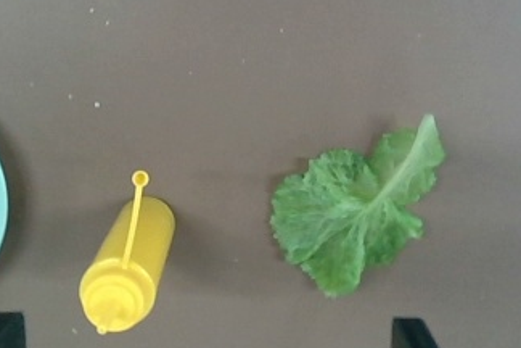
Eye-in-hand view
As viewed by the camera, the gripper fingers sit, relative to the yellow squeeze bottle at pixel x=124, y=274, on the right.
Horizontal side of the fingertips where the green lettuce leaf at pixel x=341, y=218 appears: right
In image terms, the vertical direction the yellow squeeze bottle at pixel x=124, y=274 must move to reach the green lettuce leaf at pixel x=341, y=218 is up.
